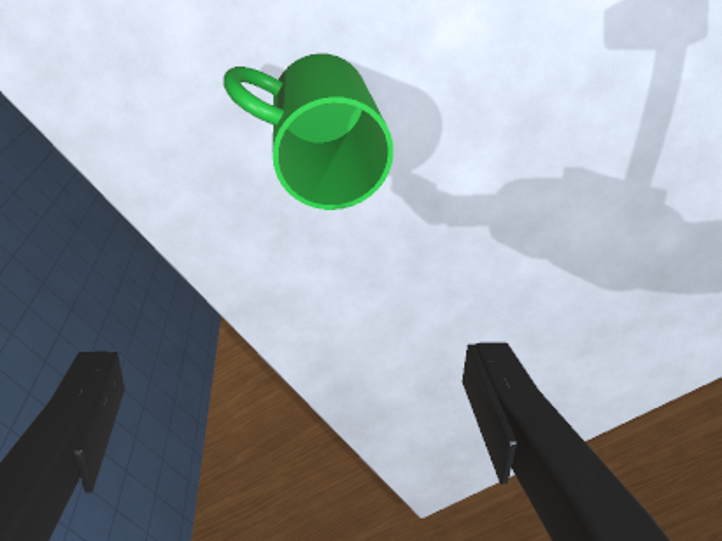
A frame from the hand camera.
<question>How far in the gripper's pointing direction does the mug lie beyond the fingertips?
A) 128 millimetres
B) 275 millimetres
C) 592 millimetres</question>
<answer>B) 275 millimetres</answer>
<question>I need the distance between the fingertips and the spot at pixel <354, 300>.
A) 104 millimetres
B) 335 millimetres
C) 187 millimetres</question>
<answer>B) 335 millimetres</answer>
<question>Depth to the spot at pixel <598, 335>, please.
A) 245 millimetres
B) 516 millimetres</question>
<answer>B) 516 millimetres</answer>
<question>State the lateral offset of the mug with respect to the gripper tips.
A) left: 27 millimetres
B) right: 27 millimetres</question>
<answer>B) right: 27 millimetres</answer>
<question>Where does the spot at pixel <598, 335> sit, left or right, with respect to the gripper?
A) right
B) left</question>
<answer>A) right</answer>
